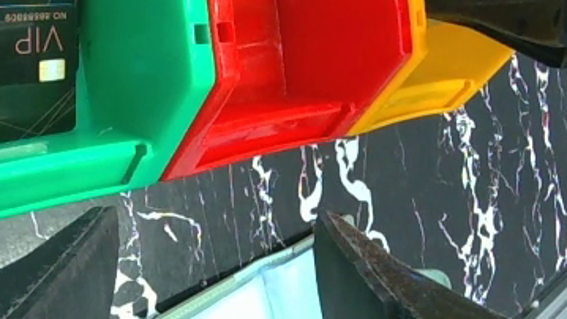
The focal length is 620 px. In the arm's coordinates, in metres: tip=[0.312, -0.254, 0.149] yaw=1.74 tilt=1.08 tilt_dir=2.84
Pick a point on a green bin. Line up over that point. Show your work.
Green bin: at (147, 73)
Spot straight below the gripper: (41, 206)
Gap right in the picture ≈ 0.033 m
Gap up in the picture ≈ 0.049 m
Picture right, in the arm's axes = (cos(yaw), sin(yaw)) = (cos(1.74), sin(1.74)) = (-0.168, 0.986)
Picture up, in the arm's axes = (-sin(yaw), cos(yaw)) = (-0.986, -0.168)
Move = gap right × picture right + gap up × picture up = 0.033 × (-0.168, 0.986) + 0.049 × (-0.986, -0.168) = (-0.054, 0.024) m
Target = tip + move = (0.312, -0.254) + (-0.054, 0.024) = (0.258, -0.230) m
Length of the move = √((-0.054)² + 0.024²) = 0.059 m
Lined up before moving (within 0.02 m)? 0.059 ≥ 0.02, so no
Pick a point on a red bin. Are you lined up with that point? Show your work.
Red bin: at (313, 38)
Spot straight below the gripper: (41, 206)
Gap right in the picture ≈ 0.153 m
Gap up in the picture ≈ 0.082 m
Picture right, in the arm's axes = (cos(yaw), sin(yaw)) = (cos(1.74), sin(1.74)) = (-0.168, 0.986)
Picture up, in the arm's axes = (-sin(yaw), cos(yaw)) = (-0.986, -0.168)
Move = gap right × picture right + gap up × picture up = 0.153 × (-0.168, 0.986) + 0.082 × (-0.986, -0.168) = (-0.107, 0.137) m
Target = tip + move = (0.312, -0.254) + (-0.107, 0.137) = (0.205, -0.117) m
Length of the move = √((-0.107)² + 0.137²) = 0.174 m
Lined up (within 0.02 m)? 0.174 ≥ 0.02, so no
